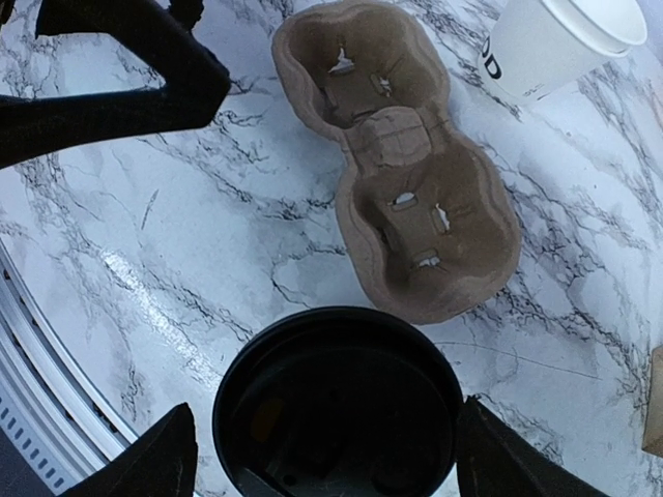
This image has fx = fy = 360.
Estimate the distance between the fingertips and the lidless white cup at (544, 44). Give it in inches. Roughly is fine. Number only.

9

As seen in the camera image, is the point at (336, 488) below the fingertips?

yes

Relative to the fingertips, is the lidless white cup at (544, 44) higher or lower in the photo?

higher

